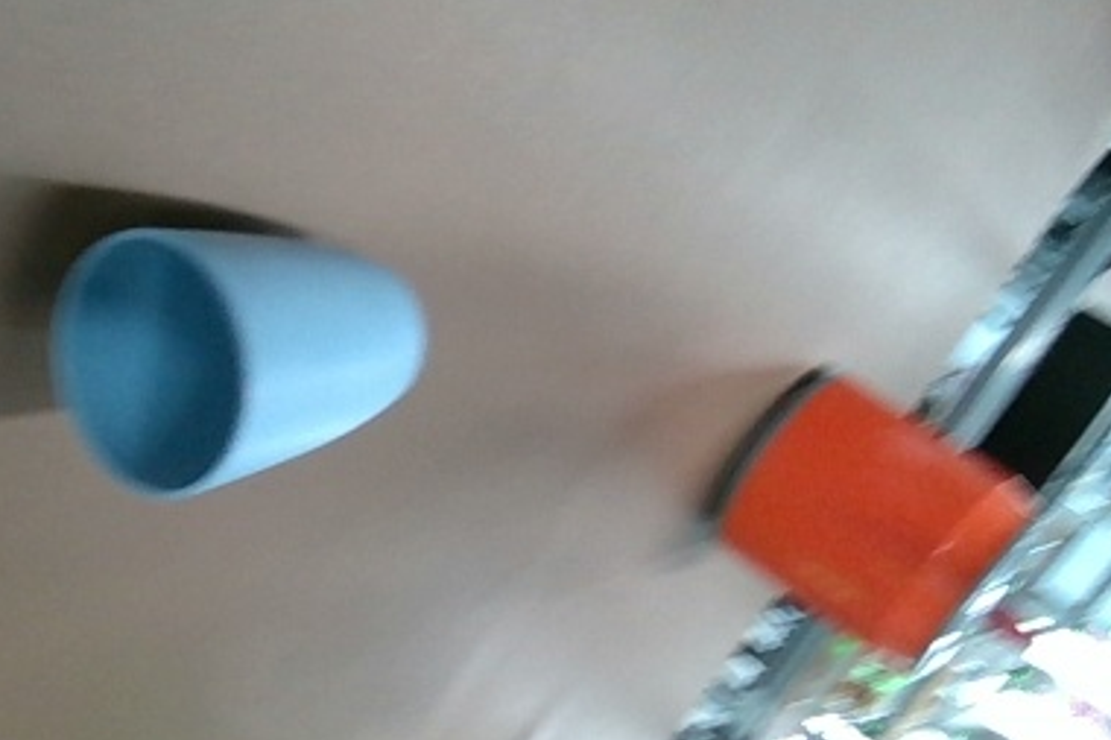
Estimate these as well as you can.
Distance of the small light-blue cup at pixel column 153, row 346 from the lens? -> 34.2 cm
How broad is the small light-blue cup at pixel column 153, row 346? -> 6.9 cm
